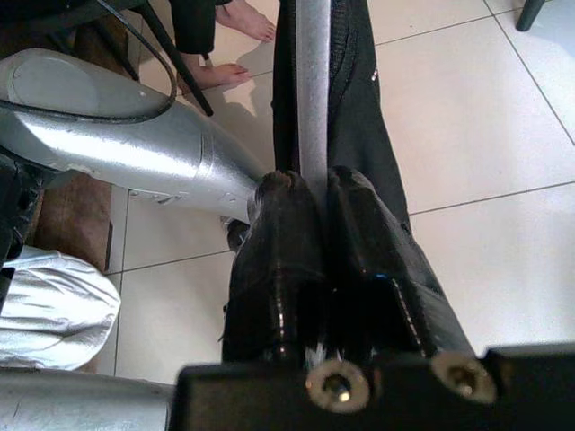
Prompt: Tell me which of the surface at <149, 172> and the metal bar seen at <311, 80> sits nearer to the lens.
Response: metal bar seen at <311, 80>

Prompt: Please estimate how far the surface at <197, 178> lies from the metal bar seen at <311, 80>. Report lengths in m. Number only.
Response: 0.269

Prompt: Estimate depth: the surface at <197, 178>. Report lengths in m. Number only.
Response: 0.335

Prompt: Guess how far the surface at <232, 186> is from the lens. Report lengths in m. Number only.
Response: 0.365

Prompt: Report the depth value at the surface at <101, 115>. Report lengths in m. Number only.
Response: 0.278

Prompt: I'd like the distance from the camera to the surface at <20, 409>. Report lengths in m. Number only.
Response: 0.221

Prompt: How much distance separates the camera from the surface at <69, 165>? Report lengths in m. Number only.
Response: 0.285

